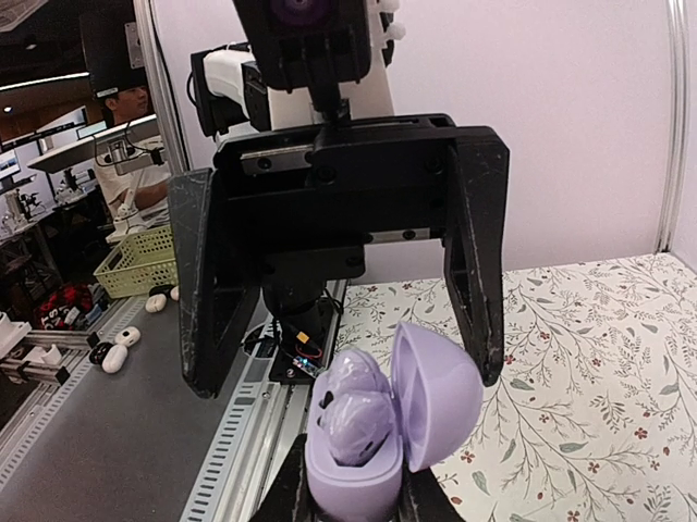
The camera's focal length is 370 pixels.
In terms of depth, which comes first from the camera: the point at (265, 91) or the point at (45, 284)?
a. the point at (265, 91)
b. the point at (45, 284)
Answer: a
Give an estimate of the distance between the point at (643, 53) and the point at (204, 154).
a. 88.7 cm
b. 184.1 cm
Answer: a
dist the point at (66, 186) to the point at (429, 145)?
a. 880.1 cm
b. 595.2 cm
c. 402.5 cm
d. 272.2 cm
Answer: c
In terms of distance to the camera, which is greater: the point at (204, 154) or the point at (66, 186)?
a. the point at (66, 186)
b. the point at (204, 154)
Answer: a
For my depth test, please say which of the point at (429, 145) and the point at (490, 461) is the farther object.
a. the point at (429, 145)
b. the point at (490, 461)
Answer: b
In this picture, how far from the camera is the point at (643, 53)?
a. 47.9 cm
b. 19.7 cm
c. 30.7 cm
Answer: a
